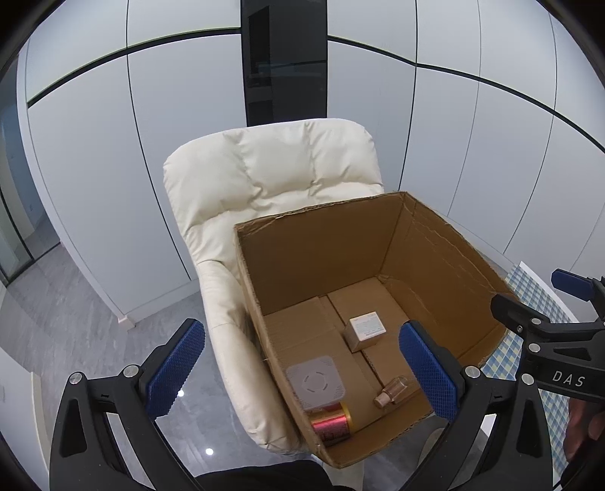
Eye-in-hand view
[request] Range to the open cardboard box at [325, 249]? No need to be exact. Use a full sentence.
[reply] The z-distance from the camera to the open cardboard box at [325, 249] is 0.37 metres.
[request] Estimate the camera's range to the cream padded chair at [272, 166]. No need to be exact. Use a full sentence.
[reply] The cream padded chair at [272, 166] has a depth from the camera of 0.48 metres.
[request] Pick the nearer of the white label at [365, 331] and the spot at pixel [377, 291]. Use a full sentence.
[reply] Of the white label at [365, 331] and the spot at pixel [377, 291], the shallower in depth is the white label at [365, 331].
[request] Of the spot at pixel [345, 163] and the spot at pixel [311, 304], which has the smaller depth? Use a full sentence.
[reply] Of the spot at pixel [345, 163] and the spot at pixel [311, 304], nearest the camera position is the spot at pixel [311, 304].
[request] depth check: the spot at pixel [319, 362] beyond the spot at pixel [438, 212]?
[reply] No.
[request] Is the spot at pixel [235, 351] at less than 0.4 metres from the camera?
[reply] Yes.
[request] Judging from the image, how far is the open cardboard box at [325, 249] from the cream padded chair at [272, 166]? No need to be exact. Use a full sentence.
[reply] The open cardboard box at [325, 249] and the cream padded chair at [272, 166] are 0.24 metres apart.
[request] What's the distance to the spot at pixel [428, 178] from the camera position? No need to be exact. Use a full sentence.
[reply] The spot at pixel [428, 178] is at a depth of 1.33 metres.
